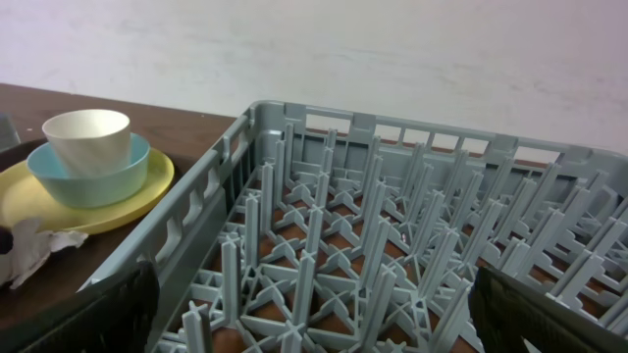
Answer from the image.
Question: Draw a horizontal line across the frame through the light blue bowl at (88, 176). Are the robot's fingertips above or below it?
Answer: below

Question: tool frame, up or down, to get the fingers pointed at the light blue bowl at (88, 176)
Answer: down

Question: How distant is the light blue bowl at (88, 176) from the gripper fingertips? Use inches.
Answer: 13.2 inches

